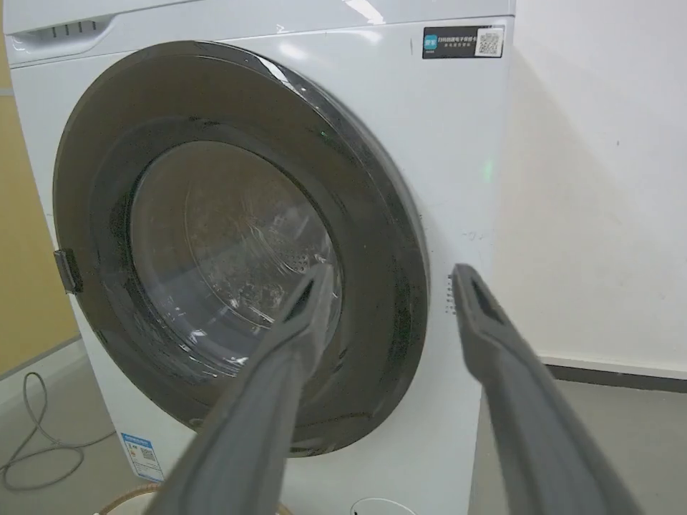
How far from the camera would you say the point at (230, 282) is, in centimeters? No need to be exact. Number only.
51

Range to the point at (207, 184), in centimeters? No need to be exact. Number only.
44

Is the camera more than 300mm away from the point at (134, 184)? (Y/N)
Y.

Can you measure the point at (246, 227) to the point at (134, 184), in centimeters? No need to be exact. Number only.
14

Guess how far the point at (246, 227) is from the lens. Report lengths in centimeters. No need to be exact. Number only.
47

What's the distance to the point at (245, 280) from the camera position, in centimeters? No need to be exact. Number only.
50

